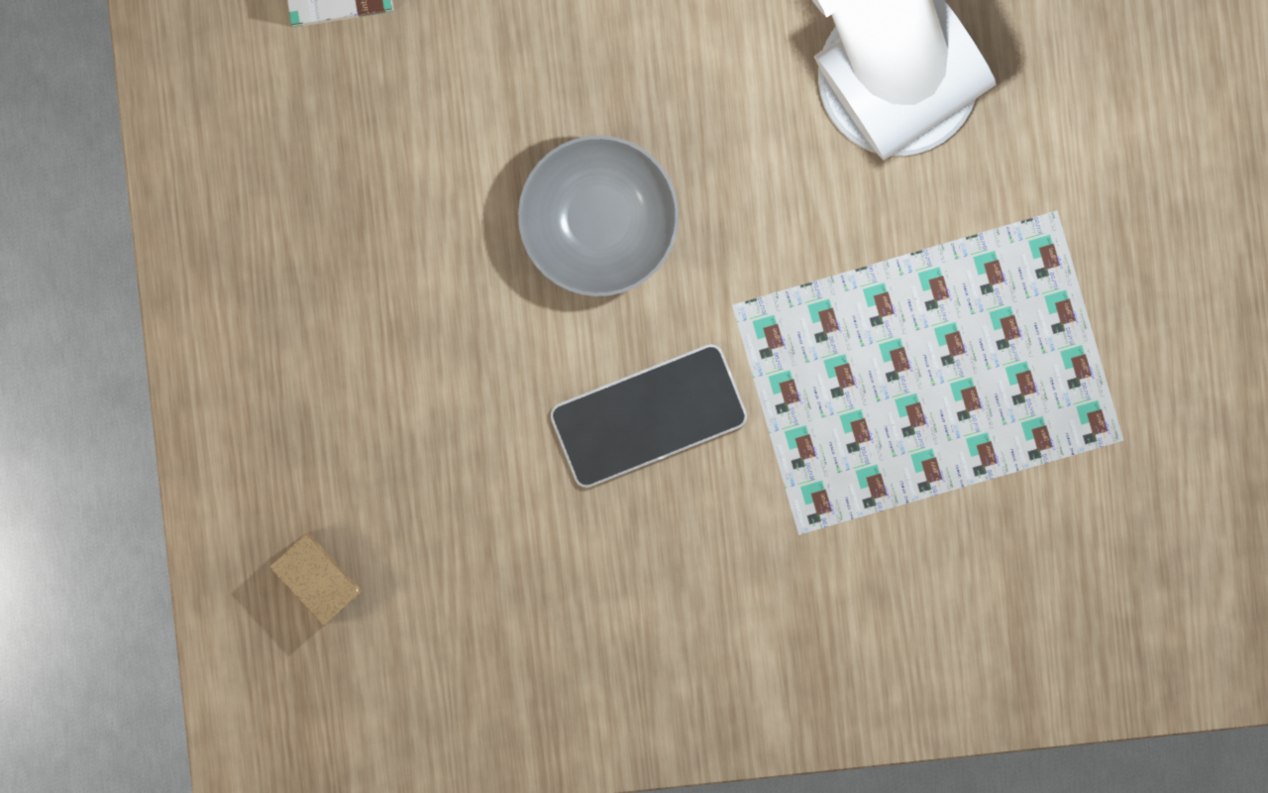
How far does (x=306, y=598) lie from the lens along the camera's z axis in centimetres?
446.9

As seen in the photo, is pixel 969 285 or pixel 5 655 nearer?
pixel 969 285

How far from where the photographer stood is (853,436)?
450.1 cm

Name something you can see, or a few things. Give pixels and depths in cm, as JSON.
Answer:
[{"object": "bowl", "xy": [598, 215], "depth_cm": 449.4}, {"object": "box", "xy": [316, 579], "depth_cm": 446.9}]

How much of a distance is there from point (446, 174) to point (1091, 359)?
588 millimetres

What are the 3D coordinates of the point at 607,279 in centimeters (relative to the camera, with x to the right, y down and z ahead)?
(-2.3, -10.2, 447.6)

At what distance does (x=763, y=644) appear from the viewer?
4505 millimetres

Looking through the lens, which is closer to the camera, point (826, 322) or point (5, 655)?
point (826, 322)

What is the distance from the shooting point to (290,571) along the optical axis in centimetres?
446.9

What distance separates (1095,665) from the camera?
450.5 centimetres

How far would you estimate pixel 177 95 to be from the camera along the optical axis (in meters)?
4.496

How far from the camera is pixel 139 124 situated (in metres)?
4.496

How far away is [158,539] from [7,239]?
0.356 metres

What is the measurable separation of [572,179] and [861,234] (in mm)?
258

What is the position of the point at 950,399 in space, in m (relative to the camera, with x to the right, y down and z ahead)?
(0.278, 0.003, 4.500)

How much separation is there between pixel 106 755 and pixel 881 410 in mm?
1274

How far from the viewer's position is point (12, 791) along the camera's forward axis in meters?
5.442
